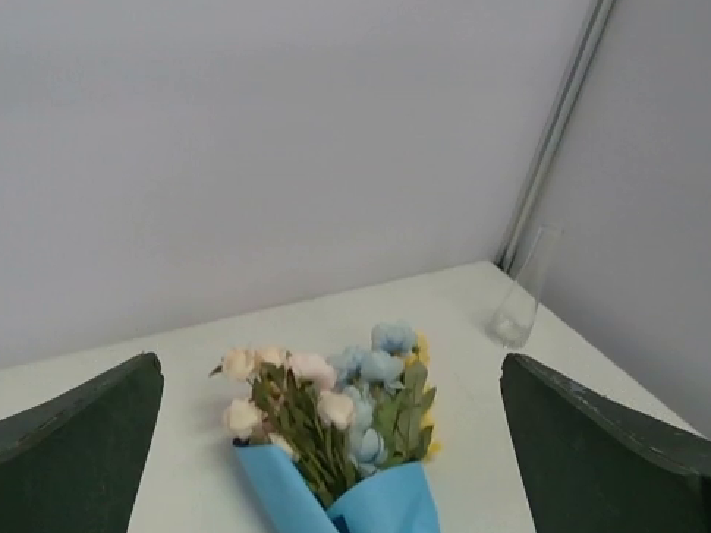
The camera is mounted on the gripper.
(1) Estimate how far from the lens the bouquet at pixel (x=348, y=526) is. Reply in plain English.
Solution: The camera is 0.557 metres from the bouquet at pixel (x=348, y=526).
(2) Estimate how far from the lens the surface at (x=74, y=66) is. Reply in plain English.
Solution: The camera is 0.599 metres from the surface at (x=74, y=66).
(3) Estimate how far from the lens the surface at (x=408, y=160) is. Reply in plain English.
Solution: The camera is 0.923 metres from the surface at (x=408, y=160).
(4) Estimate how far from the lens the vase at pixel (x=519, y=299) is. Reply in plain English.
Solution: The camera is 0.961 metres from the vase at pixel (x=519, y=299).
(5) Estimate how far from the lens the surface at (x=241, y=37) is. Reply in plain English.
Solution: The camera is 0.678 metres from the surface at (x=241, y=37).
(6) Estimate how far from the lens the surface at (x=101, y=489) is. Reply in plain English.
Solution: The camera is 0.108 metres from the surface at (x=101, y=489).
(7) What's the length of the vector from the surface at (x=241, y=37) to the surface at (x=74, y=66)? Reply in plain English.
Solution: About 0.188 metres apart.
